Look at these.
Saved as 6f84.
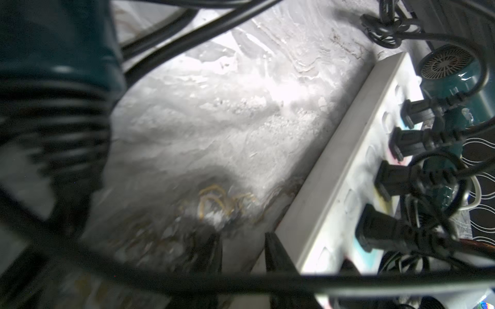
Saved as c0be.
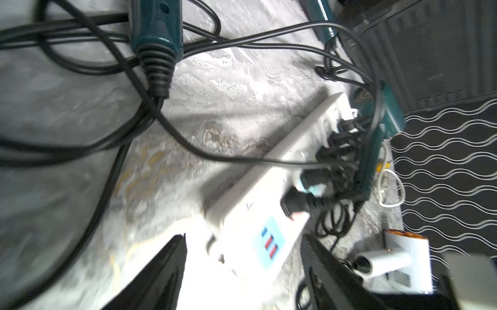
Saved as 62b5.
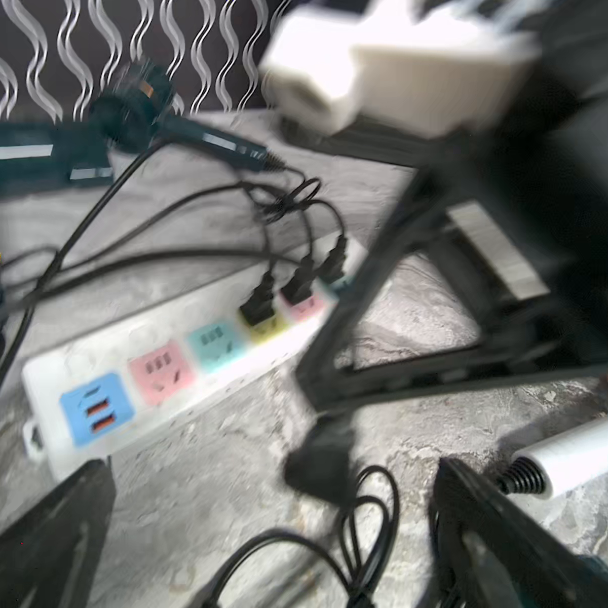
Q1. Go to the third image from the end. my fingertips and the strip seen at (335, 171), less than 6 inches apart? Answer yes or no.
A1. Yes

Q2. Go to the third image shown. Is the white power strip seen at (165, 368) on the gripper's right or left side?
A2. The answer is left.

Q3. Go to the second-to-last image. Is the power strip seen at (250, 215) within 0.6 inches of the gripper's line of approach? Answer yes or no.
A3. No

